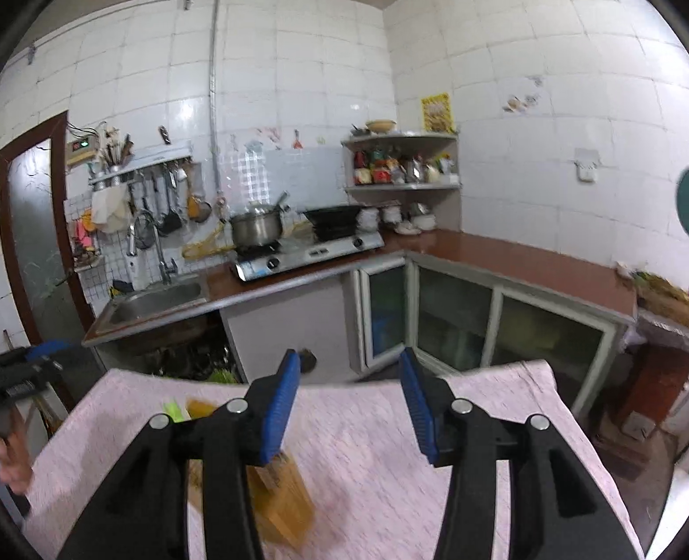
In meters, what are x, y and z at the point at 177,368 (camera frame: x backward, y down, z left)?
(-1.176, 0.457, 0.875)

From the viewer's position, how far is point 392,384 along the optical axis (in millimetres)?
488

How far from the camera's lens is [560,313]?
715mm

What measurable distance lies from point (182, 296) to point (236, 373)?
1.408ft

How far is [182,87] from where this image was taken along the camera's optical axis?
103.2 cm

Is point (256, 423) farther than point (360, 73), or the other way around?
point (360, 73)

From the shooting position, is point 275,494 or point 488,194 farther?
point 488,194

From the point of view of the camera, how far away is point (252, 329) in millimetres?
1075

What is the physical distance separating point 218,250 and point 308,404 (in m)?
1.204

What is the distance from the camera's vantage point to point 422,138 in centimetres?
151.2

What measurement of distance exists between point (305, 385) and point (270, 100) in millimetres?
1636

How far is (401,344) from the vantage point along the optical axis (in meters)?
1.572

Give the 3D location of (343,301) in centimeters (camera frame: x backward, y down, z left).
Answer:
(-132.9, 10.6, 0.5)

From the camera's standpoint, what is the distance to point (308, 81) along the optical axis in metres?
1.415

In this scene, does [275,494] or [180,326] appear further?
[180,326]

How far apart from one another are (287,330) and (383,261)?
55.5cm

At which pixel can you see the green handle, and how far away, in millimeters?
(174, 410), 245 millimeters

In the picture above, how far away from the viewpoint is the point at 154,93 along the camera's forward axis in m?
0.955

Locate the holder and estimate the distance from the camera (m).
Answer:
[280,492], 0.186 m
